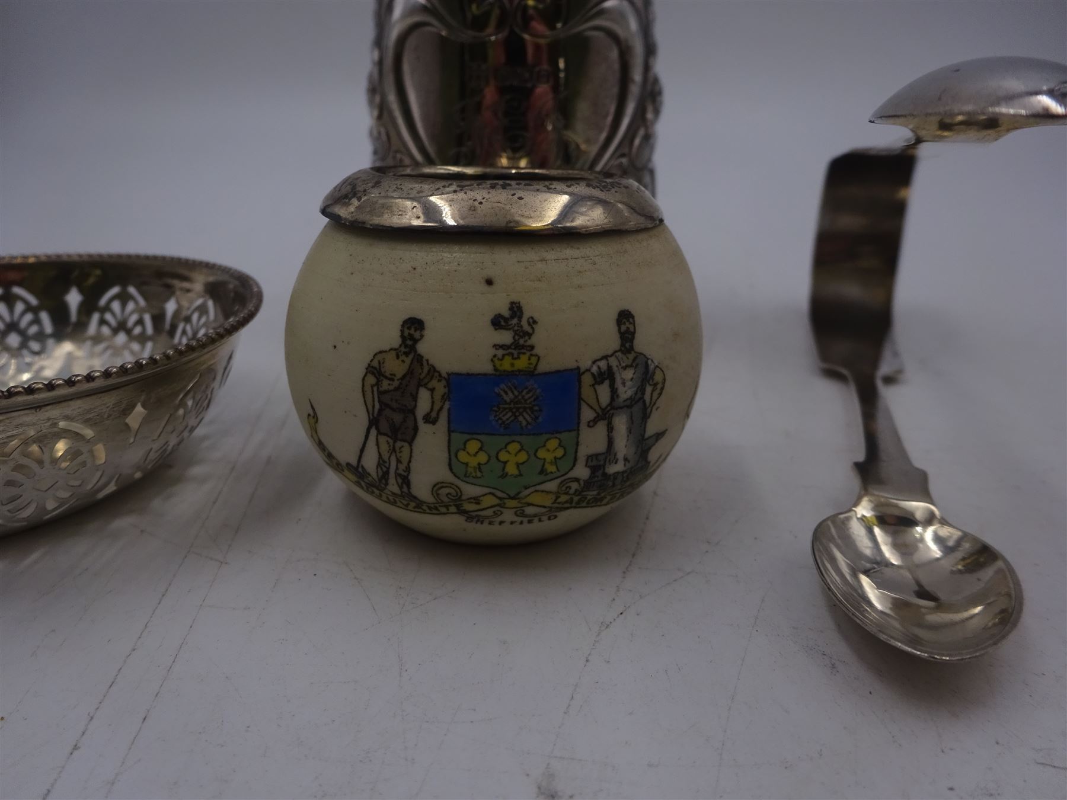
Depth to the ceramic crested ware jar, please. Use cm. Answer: 14.8 centimetres
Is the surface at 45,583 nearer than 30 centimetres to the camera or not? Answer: yes
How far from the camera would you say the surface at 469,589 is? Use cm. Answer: 16.8 centimetres
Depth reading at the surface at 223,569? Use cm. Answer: 17.4 centimetres
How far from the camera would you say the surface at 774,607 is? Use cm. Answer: 16.8 centimetres
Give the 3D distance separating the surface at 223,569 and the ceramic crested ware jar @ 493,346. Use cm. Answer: 6.7 centimetres
